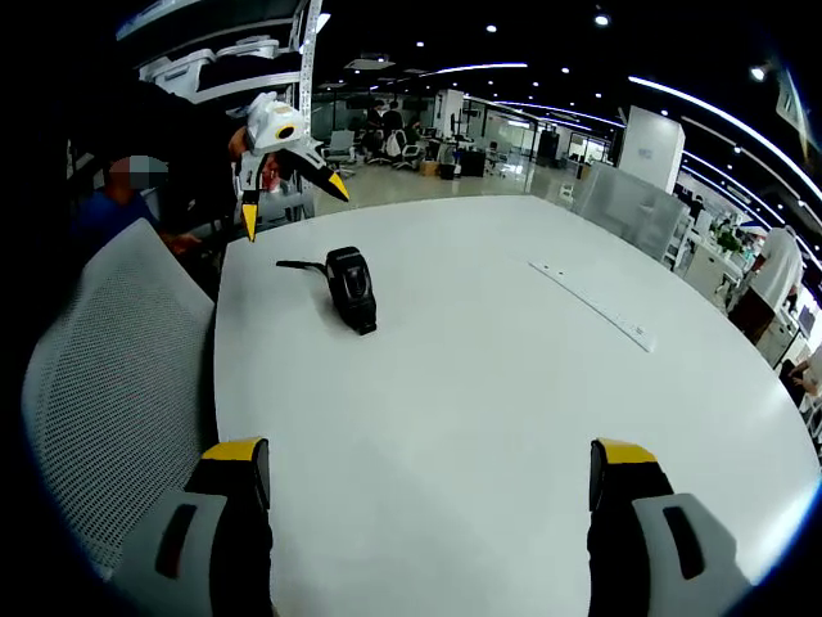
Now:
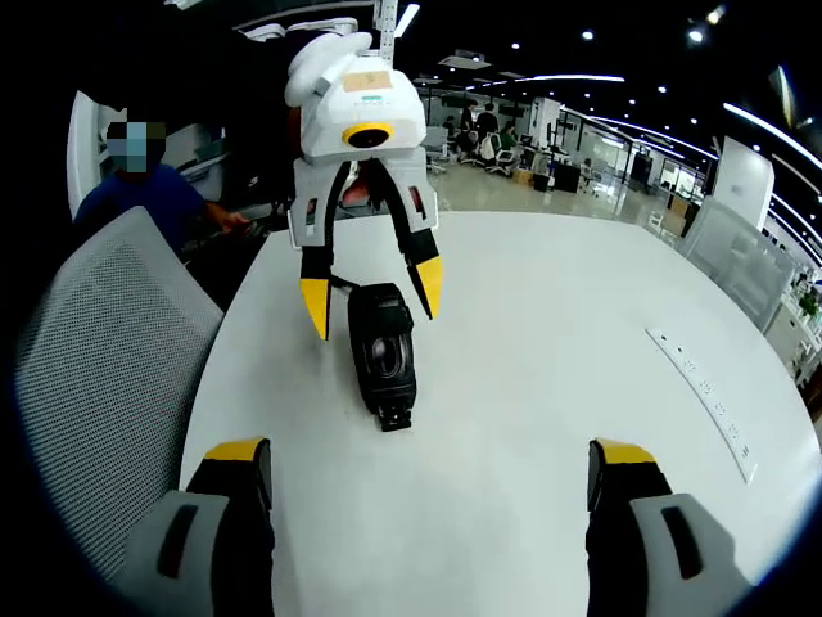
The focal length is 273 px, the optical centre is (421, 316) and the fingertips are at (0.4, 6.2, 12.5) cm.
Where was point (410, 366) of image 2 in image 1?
[371, 293]
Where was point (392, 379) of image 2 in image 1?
[362, 297]
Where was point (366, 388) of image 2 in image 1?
[346, 309]
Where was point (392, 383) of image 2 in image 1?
[362, 300]
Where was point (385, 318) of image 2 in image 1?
[353, 263]
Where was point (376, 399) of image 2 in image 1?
[354, 312]
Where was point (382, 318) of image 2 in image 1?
[351, 263]
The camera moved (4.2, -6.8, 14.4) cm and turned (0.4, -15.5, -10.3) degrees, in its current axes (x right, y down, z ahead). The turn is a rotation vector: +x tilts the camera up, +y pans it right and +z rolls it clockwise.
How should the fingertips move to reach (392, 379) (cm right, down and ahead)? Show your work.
In image 1: (362, 297)
Lens distortion: small
With the camera's turn undone = (362, 297) rotated by (-0.4, 15.5, 10.3) degrees = (440, 296)
Parallax in y = 296 - 379 = -83 px
Pixels from centre = 296 - 316 = -20 px
Depth = (focal length * move down - pixels from centre * move ahead) / parallax = (273 * (-6.8) - (-20) * 14.4) / (-83) = (-1856.4 - (-288)) / (-83) = -1568.4 / (-83) = 18.9 cm
Right of the camera ~ -2.1 cm
Down from the camera ~ 4.5 cm
Offset = (right, down, depth) - fingertips = (-2.1, 4.5, 18.9) - (0.4, 6.2, 12.5) = (-2.5, -1.7, 6.4) cm
Would closing now pinch that exact spot? no
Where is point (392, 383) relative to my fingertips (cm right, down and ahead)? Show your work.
In image 1: (362, 300)
Lens distortion: small
With the camera's turn undone = (362, 300) rotated by (-0.4, 15.5, 10.3) degrees = (440, 299)
Parallax in y = 299 - 383 = -84 px
Pixels from centre = 299 - 316 = -17 px
Depth = (focal length * move down - pixels from centre * move ahead) / parallax = (273 * (-6.8) - (-17) * 14.4) / (-84) = (-1856.4 - (-244.8)) / (-84) = -1611.6 / (-84) = 19.2 cm
Right of the camera ~ -2.1 cm
Down from the camera ~ 4.9 cm
Offset = (right, down, depth) - fingertips = (-2.1, 4.9, 19.2) - (0.4, 6.2, 12.5) = (-2.5, -1.3, 6.7) cm
Would closing now pinch that exact spot? no
